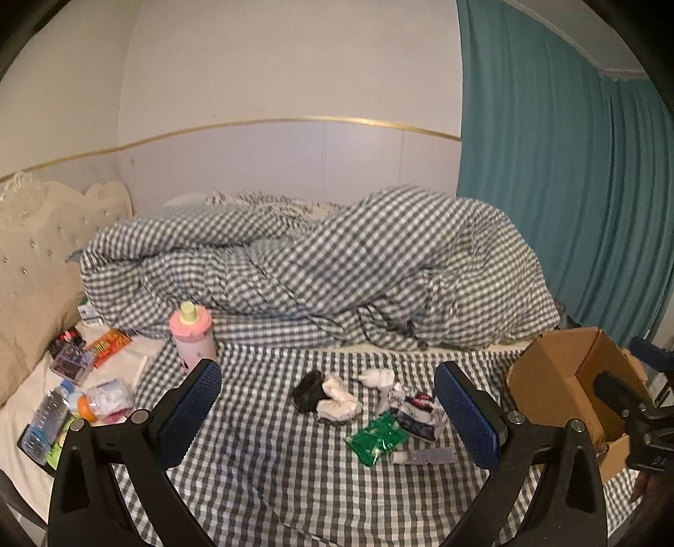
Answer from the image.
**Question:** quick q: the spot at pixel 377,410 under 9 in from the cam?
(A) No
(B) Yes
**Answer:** A

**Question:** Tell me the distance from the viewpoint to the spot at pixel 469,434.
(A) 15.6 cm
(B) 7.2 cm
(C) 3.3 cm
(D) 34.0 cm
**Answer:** B

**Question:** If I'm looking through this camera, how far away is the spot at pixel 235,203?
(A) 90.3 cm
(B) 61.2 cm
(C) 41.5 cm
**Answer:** A

